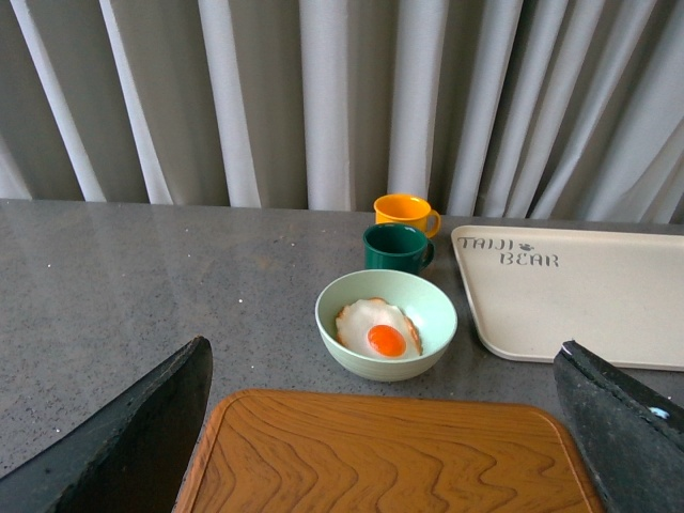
1. How far apart are the fingertips and the wooden cutting board at (276, 451)?
0.258 m.
2. How far apart are the fingertips and the green bowl at (421, 299)?
0.348 m.
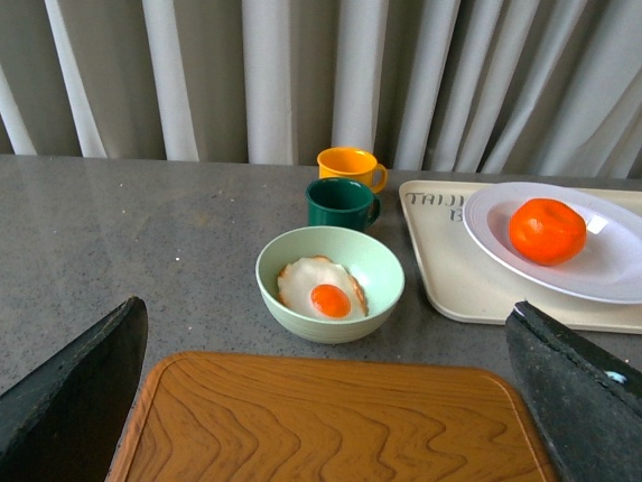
3. How far apart are the fingertips and the green bowl at (369, 260)?
0.348 m.
4. How far apart are the fingertips and the wooden cutting board at (217, 415)?
0.259 m.
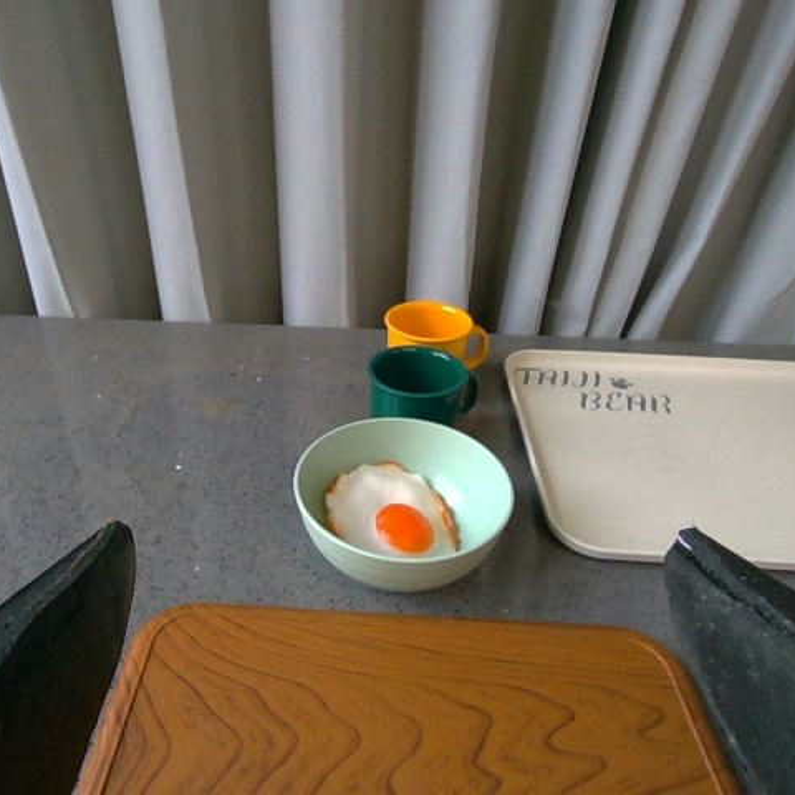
5. How far apart are the fingertips and the green bowl at (462, 471)?
0.346 m.
6. How far apart are the fingertips and the wooden cutting board at (234, 699)?
0.258 m.
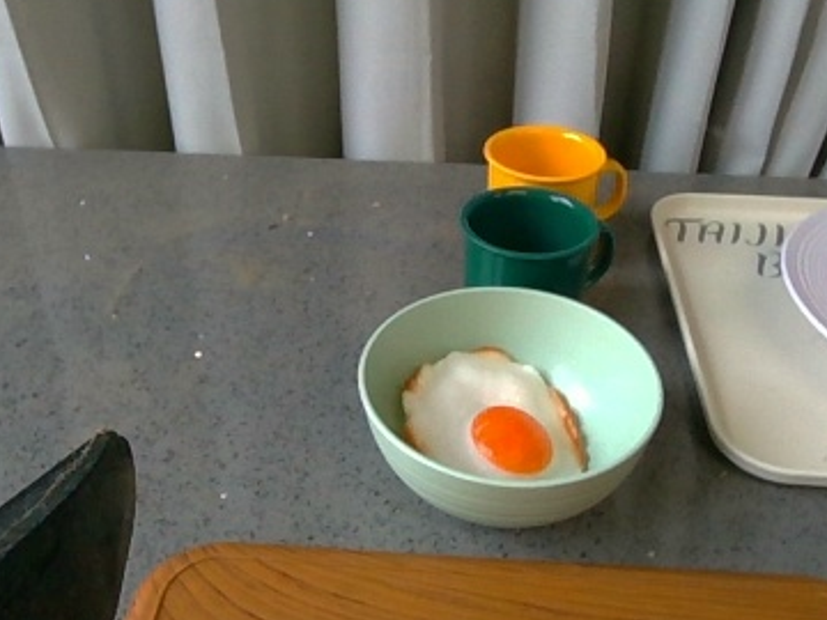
7. How far apart are the fingertips and the green bowl at (589, 357)?
0.349 m.
